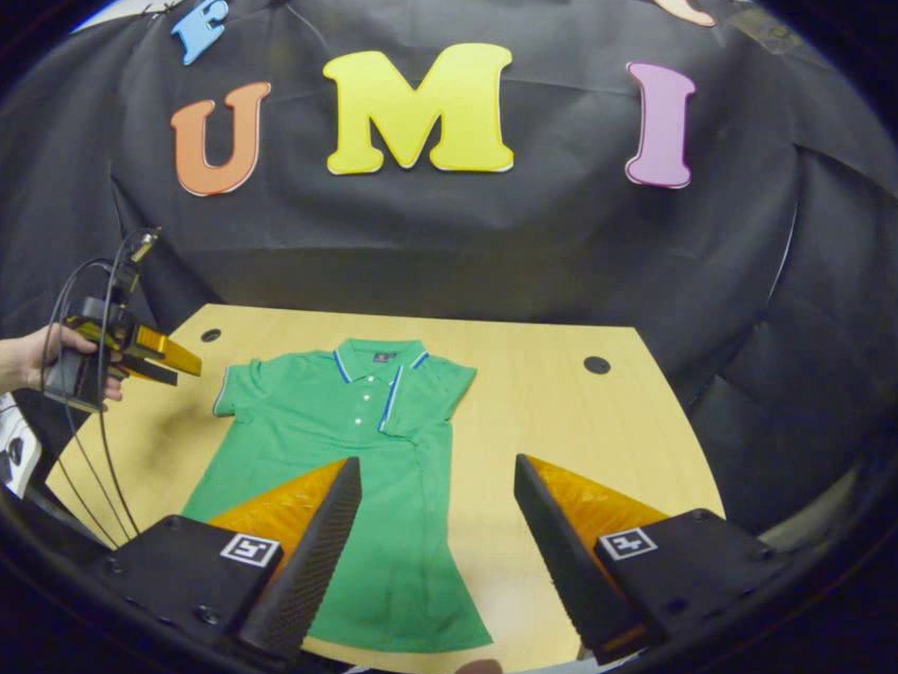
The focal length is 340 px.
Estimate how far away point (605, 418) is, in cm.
45.6
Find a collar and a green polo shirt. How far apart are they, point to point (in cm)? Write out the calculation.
Collar: pixel (410, 353), depth: about 62.8 cm
Green polo shirt: pixel (359, 401), depth: about 51.9 cm
Gap across the image: about 10.7 cm
Depth gap = 62.8 - 51.9 = 10.9 cm
Distance = sqrt(gap across the image^2 + depth gap^2) = sqrt(10.7^2 + 10.9^2) = 15.3 cm
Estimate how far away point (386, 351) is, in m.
0.642
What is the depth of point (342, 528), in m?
0.104
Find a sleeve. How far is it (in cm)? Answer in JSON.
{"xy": [429, 390], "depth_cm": 53.2}
